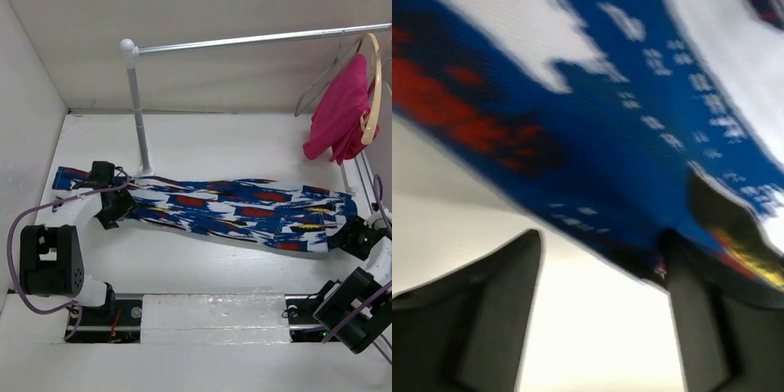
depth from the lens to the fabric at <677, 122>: Around 4.8 inches.
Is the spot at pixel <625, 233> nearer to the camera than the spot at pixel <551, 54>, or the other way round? The spot at pixel <551, 54>.
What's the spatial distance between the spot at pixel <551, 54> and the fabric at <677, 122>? Around 2.0 inches.
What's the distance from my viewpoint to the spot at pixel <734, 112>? Around 4.7 inches.
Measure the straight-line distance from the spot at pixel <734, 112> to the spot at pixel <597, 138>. Around 2.2 inches.
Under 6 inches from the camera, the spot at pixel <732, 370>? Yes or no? Yes.
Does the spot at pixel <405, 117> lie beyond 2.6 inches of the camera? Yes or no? Yes.
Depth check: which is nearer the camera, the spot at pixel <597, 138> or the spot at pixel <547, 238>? The spot at pixel <597, 138>.
